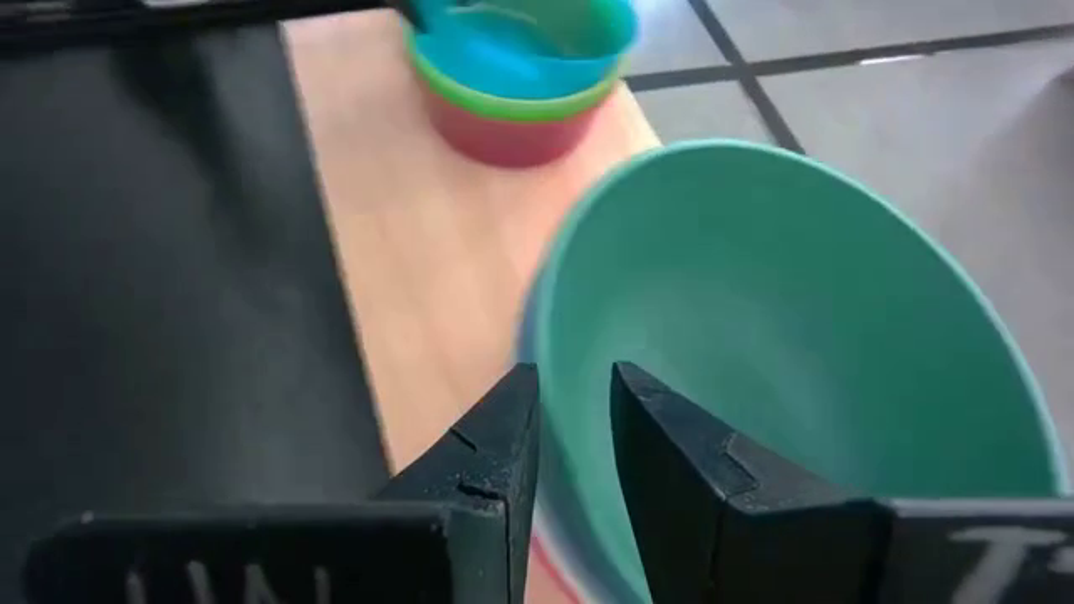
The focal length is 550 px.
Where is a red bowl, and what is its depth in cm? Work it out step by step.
Position in the image: (505, 143)
Endpoints: (430, 118), (582, 136)
Apparent size = √((582 - 430)² + (136 - 118)²) = 153 px
True size ≈ 8.5 cm
Depth = focal length × true size / apparent size = 550 × 8.5 / 153 = 30.6 cm
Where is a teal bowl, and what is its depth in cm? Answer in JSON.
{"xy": [740, 275], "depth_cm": 19.5}
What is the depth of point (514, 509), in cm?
6.4
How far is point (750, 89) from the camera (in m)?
1.846
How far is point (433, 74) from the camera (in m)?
0.267
